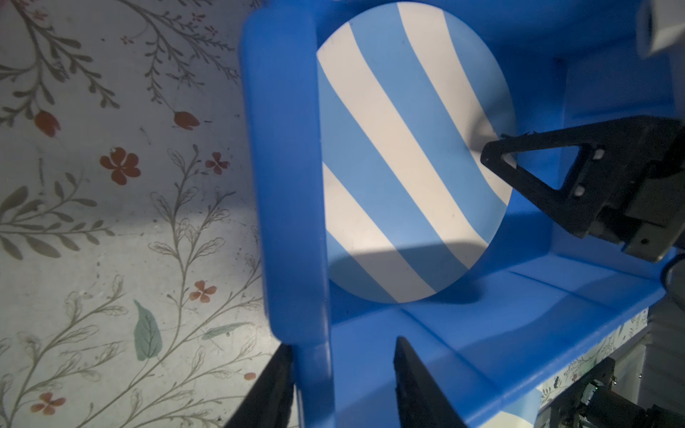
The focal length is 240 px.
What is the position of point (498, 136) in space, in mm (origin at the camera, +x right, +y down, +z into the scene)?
(133, -62, 206)

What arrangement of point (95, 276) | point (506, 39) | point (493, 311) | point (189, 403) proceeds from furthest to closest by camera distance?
point (506, 39) > point (493, 311) > point (189, 403) > point (95, 276)

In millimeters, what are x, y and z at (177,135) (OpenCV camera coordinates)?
(-94, -42, 136)

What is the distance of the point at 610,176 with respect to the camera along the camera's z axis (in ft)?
0.45

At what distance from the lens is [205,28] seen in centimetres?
13.5

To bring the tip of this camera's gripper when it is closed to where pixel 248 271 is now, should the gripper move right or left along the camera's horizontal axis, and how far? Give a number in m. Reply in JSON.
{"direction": "left", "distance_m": 0.063}

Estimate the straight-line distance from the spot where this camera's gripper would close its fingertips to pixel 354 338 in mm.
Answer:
78

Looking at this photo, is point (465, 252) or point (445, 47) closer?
point (445, 47)

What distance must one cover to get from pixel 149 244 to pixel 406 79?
18.9cm

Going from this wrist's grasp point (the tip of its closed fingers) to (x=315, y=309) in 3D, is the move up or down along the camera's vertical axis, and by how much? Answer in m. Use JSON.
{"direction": "up", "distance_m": 0.023}

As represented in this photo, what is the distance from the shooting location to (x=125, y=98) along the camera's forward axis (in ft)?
0.41

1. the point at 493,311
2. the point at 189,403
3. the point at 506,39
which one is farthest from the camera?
the point at 506,39

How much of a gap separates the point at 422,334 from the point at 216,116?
187 mm

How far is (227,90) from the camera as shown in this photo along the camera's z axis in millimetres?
144

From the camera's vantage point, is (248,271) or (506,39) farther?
(506,39)

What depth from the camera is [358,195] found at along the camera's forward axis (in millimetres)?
170

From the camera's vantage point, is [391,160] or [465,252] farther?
[465,252]

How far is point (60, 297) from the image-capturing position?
4.91 inches

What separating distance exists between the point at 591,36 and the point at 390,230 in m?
0.25

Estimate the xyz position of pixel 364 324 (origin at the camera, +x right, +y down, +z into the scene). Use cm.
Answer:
(1.6, 7.7, 18.0)

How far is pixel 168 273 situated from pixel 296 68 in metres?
0.14

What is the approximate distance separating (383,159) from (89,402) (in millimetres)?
223

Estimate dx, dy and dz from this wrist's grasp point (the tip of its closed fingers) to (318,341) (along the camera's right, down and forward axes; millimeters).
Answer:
(-7, -12, -16)

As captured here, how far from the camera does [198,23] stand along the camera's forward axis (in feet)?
0.44

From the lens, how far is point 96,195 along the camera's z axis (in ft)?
0.41

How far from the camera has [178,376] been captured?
0.15m

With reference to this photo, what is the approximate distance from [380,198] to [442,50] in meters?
0.11
